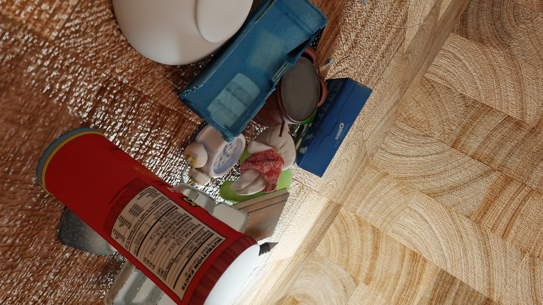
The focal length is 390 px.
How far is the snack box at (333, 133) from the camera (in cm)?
84.4
